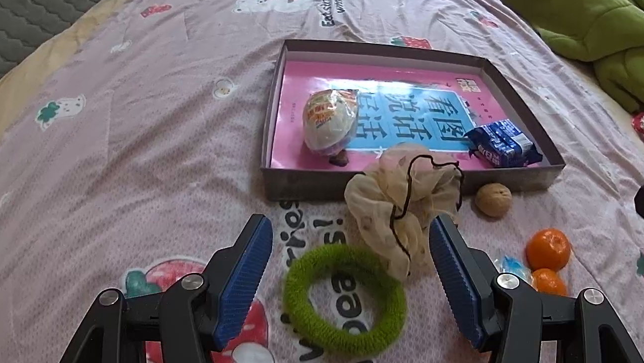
[request] If I'm looking through this camera, how far away is the blue packet, in cm? Answer in JSON.
[reply] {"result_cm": 28.8}
[request] Which sits in front relative to the camera, the pink book or the walnut? Answer in JSON.
[reply] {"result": "walnut"}
[request] how wide would u say the round wrapped snack is
[cm] Answer in JSON.
[reply] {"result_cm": 4.5}
[request] Tell me the distance from the camera to the shallow grey box. [cm] Answer in JSON.
[reply] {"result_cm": 23.3}
[request] dist the walnut seen at x=493, y=200 to the shallow grey box seen at x=308, y=184, in cm? Answer in JSON.
[reply] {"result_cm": 15.5}
[request] Depth-wise, the cream fabric scrunchie or the bed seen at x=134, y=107: which comes first? Answer in JSON.
[reply] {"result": "cream fabric scrunchie"}
